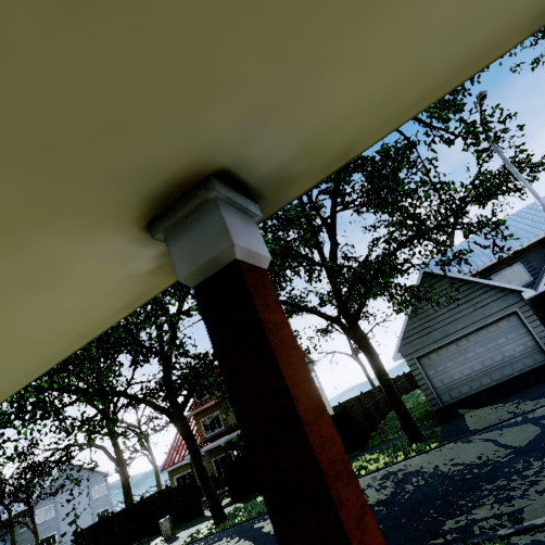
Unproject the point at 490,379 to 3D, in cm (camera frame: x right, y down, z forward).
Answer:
(991, 484, 1514)

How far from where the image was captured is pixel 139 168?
695 millimetres

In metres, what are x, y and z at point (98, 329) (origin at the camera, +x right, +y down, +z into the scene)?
(-0.60, 0.20, 1.26)

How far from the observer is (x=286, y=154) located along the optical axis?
2.67 feet

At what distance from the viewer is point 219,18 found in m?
0.50

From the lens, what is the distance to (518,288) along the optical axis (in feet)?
48.6

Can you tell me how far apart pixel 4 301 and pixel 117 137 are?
0.58 metres

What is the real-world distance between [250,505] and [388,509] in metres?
10.5

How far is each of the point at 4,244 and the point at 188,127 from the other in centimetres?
45

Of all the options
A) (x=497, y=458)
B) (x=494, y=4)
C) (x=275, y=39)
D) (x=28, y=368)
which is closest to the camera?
(x=275, y=39)

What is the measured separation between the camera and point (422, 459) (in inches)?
445

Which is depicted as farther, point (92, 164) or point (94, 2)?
point (92, 164)

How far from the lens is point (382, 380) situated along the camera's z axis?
14.7m

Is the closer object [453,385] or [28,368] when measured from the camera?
[28,368]

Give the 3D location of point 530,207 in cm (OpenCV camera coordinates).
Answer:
(2006, -504, 2545)

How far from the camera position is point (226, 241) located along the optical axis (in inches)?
29.4

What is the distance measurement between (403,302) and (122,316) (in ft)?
36.5

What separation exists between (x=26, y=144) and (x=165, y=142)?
21cm

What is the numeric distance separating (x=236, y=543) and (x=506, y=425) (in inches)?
392

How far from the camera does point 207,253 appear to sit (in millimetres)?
766

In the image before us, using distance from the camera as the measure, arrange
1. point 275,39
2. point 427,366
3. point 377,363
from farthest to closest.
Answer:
point 427,366
point 377,363
point 275,39

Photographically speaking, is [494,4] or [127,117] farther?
[494,4]

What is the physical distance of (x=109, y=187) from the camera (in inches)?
27.9
